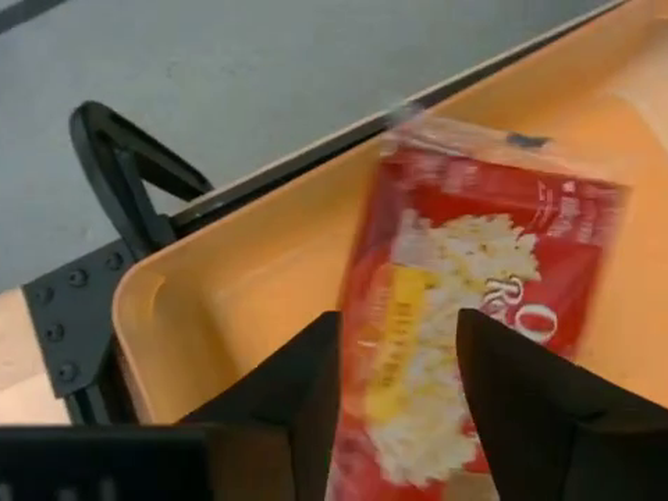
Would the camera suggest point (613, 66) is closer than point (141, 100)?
Yes

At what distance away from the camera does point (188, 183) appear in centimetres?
26.9

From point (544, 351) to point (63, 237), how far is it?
1.374 meters

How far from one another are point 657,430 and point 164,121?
1.326 meters

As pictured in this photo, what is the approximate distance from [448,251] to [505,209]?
0.083 ft

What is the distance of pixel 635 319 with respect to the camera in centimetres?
19.6

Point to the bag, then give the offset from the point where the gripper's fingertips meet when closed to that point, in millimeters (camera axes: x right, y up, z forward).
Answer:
(448, 265), offset (25, 15, 53)

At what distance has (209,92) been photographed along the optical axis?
1.215 metres

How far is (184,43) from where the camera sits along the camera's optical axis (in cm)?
124.9

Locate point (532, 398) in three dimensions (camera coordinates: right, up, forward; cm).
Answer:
(3.0, -2.2, 6.6)

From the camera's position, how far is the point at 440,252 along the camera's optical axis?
16.2 centimetres

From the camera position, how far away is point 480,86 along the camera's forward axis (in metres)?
0.166

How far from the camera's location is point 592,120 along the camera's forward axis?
0.211 meters

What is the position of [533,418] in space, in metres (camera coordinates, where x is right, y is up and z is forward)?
(0.030, -0.025, 0.066)

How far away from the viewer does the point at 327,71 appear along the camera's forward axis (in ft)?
3.819

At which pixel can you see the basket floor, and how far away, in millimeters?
(664, 265), 196 millimeters

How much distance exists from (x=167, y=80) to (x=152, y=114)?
104 mm

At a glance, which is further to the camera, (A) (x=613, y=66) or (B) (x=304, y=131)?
(B) (x=304, y=131)
